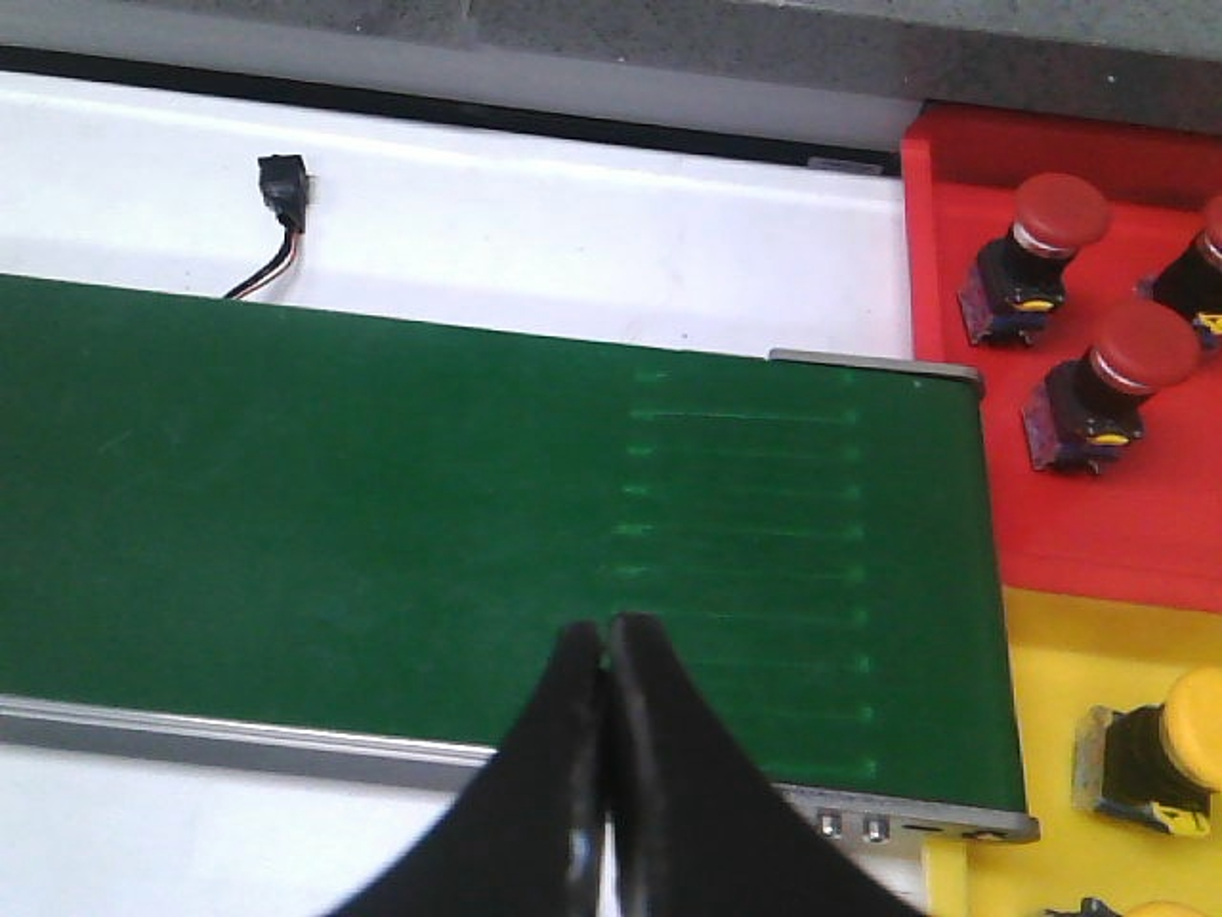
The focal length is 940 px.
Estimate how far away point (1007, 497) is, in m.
0.39
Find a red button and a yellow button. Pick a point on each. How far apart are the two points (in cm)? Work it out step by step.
Red button: at (1062, 211), depth ~ 37.2 cm
Yellow button: at (1194, 702), depth ~ 28.0 cm
Difference across the image ~ 16.7 cm
Depth difference = 37.2 - 28.0 = 9.2 cm
Straight-line distance = sqrt(difference across the image**2 + depth difference**2) = sqrt(16.7**2 + 9.2**2) = 19.1 cm
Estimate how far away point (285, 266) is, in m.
0.44
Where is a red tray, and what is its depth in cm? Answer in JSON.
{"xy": [1131, 533], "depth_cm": 38.6}
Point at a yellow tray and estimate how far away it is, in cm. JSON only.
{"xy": [1079, 650], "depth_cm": 35.9}
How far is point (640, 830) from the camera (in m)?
0.07
